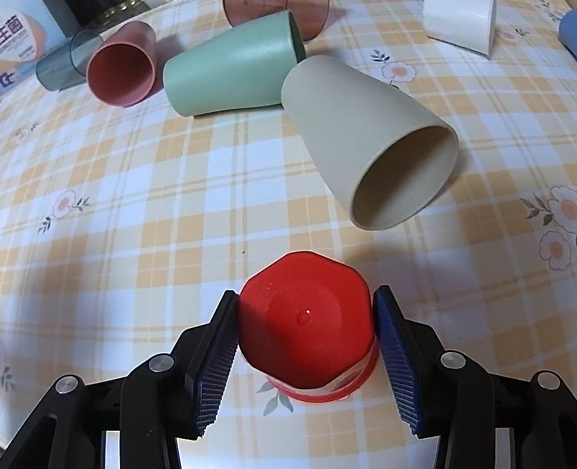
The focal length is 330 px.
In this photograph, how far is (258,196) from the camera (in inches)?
8.53

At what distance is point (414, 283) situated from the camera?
0.17 m

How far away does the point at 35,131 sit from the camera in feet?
1.09

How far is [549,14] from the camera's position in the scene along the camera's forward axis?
0.28 meters

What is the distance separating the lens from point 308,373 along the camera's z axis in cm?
9.9

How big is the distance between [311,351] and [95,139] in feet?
1.00

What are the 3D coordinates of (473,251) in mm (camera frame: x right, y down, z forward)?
(108, 11, 173)

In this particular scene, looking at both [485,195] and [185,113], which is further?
[185,113]

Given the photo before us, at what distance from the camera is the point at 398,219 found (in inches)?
7.43

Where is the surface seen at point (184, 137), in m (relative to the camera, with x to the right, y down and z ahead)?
(-0.085, -0.078, 0.255)

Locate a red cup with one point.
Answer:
(307, 325)

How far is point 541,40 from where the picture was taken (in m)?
0.25

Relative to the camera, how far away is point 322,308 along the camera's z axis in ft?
0.35

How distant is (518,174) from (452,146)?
7.8 cm

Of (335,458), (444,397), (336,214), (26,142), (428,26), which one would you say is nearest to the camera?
(444,397)

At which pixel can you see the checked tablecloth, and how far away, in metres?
[149, 207], 0.230 metres

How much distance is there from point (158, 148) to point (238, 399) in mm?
202

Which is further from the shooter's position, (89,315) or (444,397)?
(89,315)

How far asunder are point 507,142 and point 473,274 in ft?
0.37
